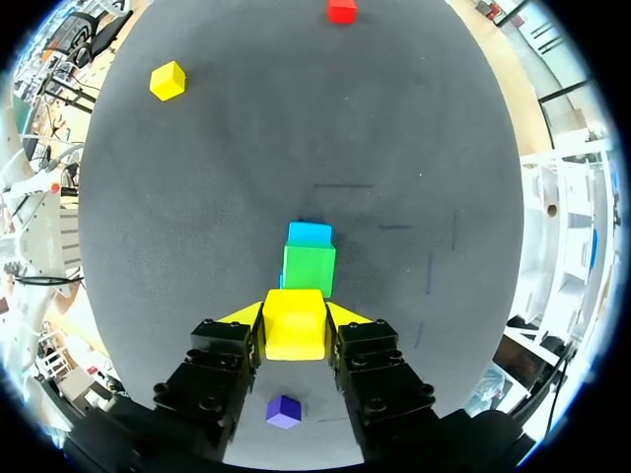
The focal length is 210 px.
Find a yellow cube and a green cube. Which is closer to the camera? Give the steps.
Yellow cube: pixel (168, 84), depth ≈ 14.1 cm
Green cube: pixel (308, 265), depth ≈ 11.9 cm
Compare the depths: 11.9 < 14.1
Closer to the camera: green cube
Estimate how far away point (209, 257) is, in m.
0.18
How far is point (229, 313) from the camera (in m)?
0.18
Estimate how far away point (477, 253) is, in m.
0.18
